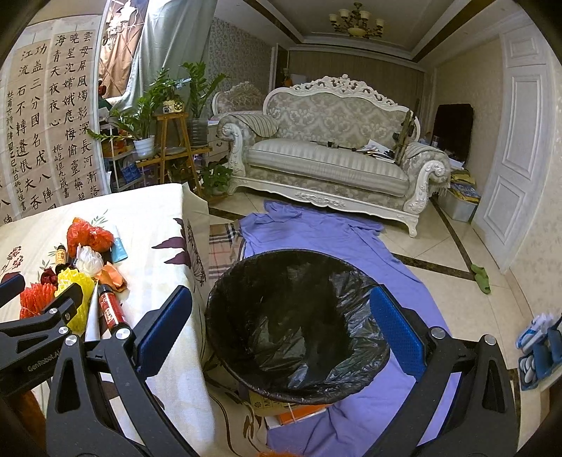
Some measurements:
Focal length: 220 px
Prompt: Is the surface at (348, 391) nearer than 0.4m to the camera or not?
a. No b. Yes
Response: b. Yes

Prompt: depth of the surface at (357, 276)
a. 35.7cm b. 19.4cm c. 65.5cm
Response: a. 35.7cm

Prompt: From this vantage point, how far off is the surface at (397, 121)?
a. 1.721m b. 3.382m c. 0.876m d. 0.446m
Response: a. 1.721m

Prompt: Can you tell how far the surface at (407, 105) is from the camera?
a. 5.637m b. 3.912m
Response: b. 3.912m

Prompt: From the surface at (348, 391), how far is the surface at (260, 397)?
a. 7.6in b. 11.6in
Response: b. 11.6in

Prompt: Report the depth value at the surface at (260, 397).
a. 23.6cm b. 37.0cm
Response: b. 37.0cm

